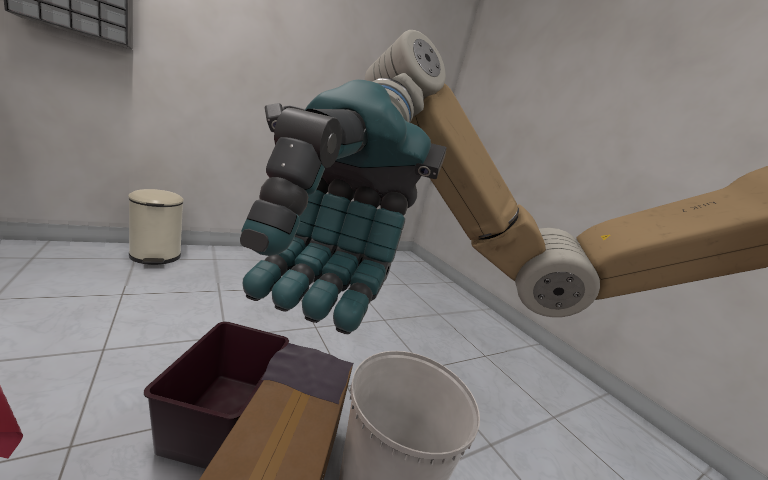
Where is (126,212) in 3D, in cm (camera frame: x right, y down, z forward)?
(-152.5, -16.3, 190.5)

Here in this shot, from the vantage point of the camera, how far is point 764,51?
1.237 metres

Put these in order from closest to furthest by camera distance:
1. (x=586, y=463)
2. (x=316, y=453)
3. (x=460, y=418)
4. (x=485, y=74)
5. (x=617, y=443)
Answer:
(x=316, y=453), (x=460, y=418), (x=586, y=463), (x=617, y=443), (x=485, y=74)

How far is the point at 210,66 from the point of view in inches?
72.59

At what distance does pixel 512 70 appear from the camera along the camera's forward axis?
86.88 inches

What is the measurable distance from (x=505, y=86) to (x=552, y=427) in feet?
6.796

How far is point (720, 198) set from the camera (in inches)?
15.09

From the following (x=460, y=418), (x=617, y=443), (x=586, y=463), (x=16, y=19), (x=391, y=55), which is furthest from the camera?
(x=16, y=19)

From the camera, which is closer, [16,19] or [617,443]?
[617,443]

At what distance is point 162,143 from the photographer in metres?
1.867

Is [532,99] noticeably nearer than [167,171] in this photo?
No

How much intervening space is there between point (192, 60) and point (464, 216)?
205.4cm

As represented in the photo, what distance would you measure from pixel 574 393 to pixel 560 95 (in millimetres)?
1648

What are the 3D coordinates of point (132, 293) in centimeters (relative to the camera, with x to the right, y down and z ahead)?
(-118.0, 25.1, 150.9)

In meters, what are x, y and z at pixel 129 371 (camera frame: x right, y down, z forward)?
(-0.874, 0.451, 1.103)

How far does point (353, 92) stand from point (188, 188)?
2.133m

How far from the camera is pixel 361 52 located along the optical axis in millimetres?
2213

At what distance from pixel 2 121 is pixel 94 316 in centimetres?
111.4

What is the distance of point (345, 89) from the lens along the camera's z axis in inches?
10.39

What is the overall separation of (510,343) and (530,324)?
233 mm

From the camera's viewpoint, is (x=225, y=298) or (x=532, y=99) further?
(x=532, y=99)

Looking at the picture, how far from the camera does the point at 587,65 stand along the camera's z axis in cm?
178.9

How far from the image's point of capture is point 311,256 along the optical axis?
299mm
